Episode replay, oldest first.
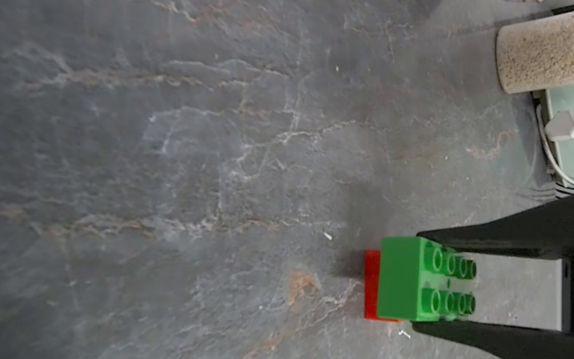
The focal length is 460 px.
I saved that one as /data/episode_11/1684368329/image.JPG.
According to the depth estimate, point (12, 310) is 0.115 m from the camera.
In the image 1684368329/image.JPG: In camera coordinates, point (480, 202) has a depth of 0.368 m.
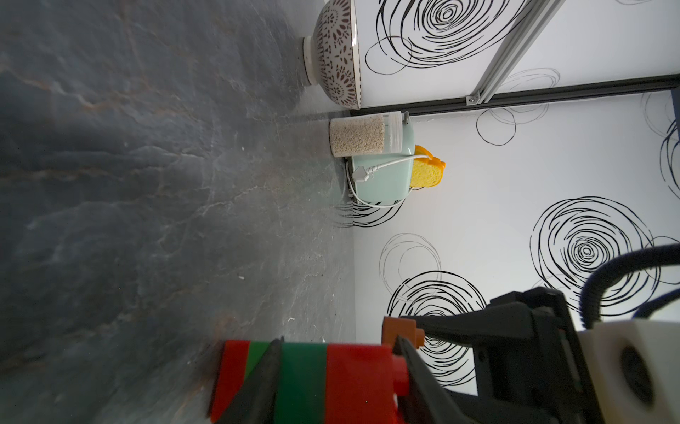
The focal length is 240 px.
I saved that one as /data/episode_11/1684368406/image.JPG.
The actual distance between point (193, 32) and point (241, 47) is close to 0.044 m.
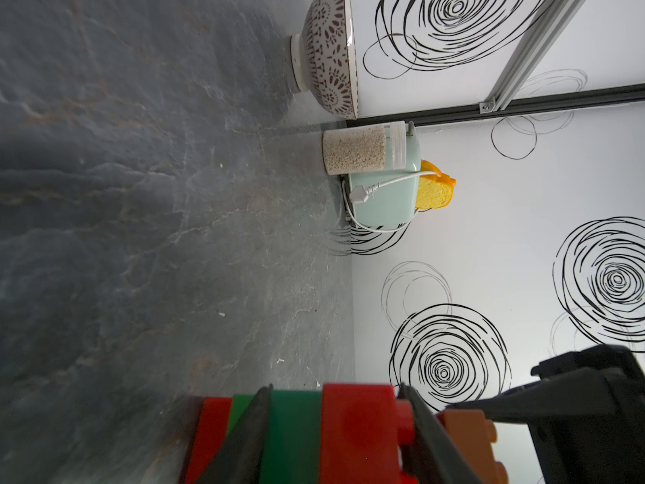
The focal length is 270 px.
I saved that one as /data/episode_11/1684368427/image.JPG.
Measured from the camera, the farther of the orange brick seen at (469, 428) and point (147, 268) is the orange brick seen at (469, 428).
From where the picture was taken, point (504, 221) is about 0.708 m away.
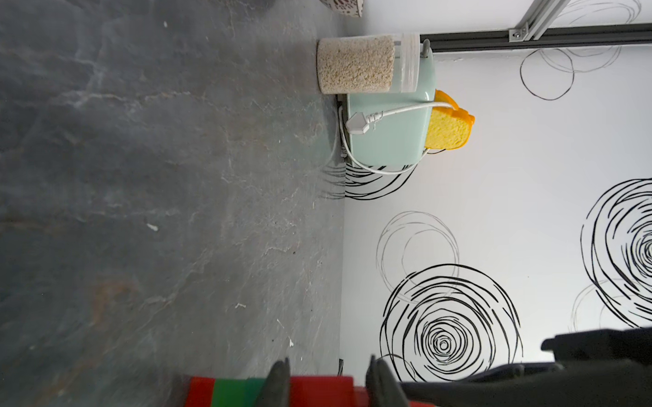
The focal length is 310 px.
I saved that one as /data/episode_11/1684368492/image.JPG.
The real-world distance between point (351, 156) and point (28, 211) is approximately 0.576 m.
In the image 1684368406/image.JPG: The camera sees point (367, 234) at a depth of 0.782 m.
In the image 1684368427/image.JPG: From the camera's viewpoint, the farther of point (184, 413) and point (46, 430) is point (184, 413).
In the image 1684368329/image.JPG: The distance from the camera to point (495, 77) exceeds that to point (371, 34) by 0.184 m.
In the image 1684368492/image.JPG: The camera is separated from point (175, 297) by 0.129 m.
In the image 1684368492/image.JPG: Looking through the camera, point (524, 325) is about 0.682 m away.
